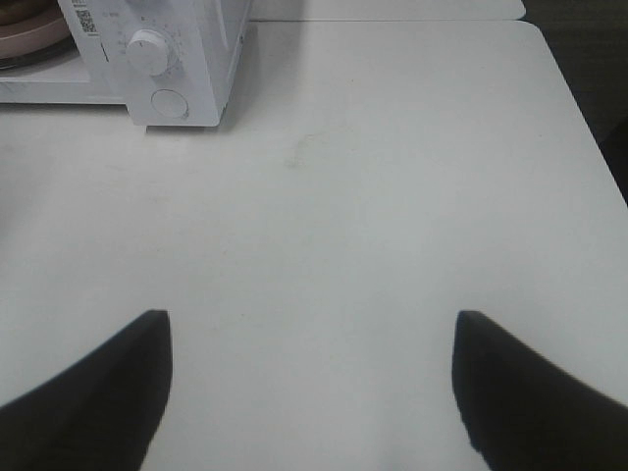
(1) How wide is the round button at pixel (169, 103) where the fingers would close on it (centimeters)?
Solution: From the image, the width of the round button at pixel (169, 103) is estimated at 3.7 centimeters.
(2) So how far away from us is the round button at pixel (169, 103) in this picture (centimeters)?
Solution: In camera coordinates, the round button at pixel (169, 103) has a depth of 50.2 centimeters.
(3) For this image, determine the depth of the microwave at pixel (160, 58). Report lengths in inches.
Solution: The distance from the camera to the microwave at pixel (160, 58) is 17.5 inches.
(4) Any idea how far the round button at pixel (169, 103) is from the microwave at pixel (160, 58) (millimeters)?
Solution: The segment joining the round button at pixel (169, 103) and the microwave at pixel (160, 58) has a length of 65 millimeters.
